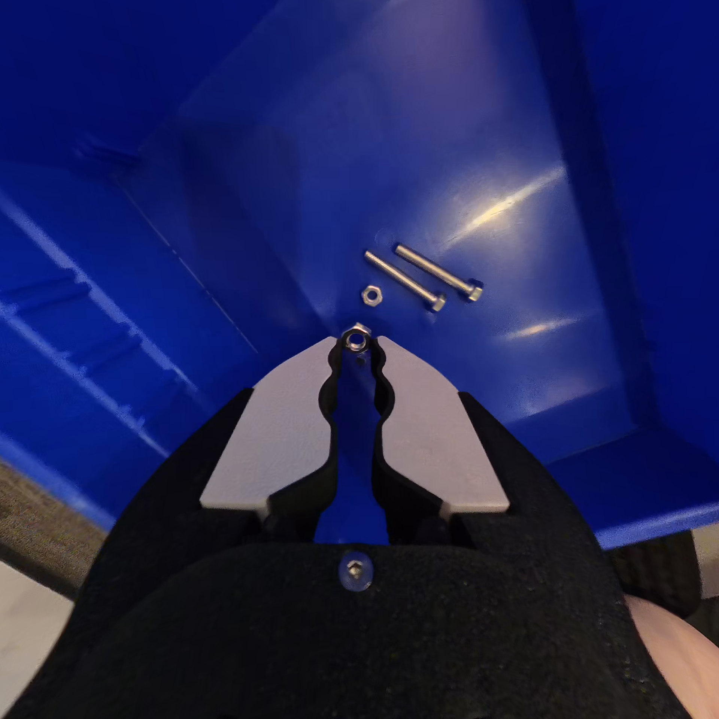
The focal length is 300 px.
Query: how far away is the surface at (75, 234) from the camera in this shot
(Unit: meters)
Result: 0.110 metres
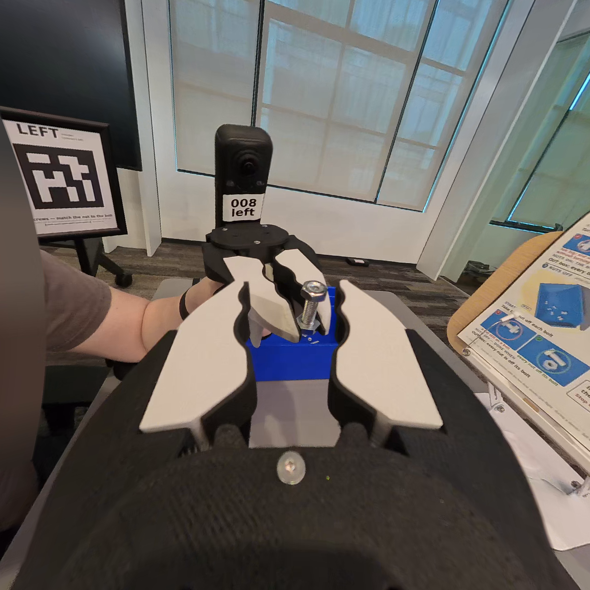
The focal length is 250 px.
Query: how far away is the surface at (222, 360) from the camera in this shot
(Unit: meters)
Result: 0.079 metres
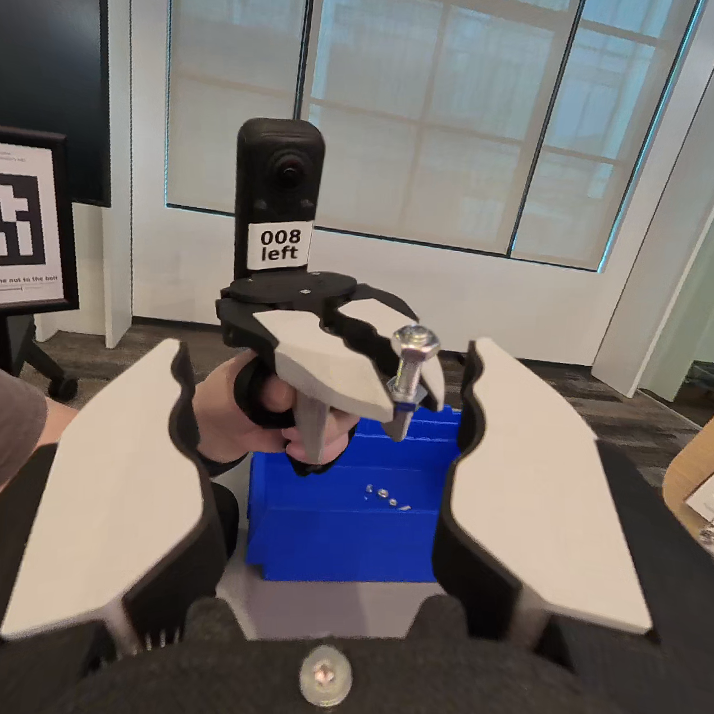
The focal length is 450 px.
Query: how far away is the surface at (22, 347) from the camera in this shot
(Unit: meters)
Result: 1.368 metres
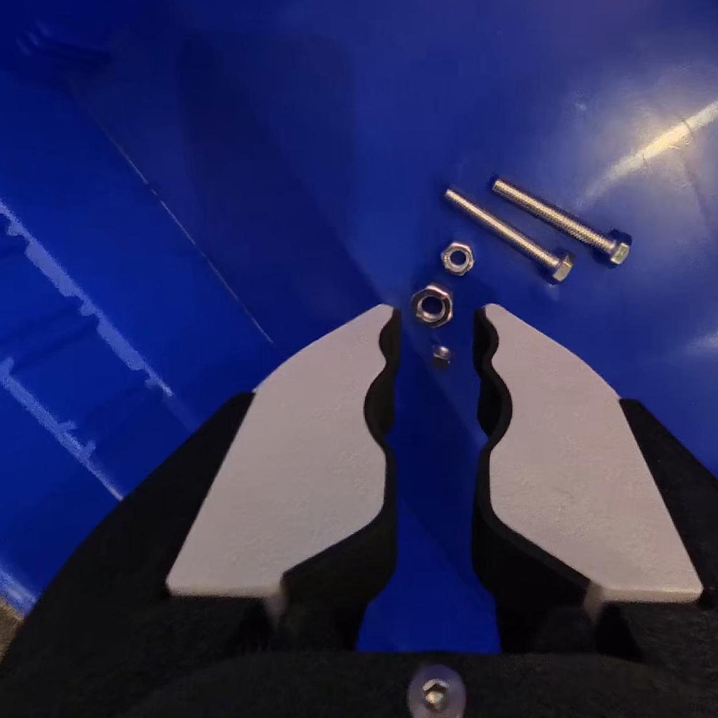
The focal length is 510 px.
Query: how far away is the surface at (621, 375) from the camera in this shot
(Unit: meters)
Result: 0.163 metres
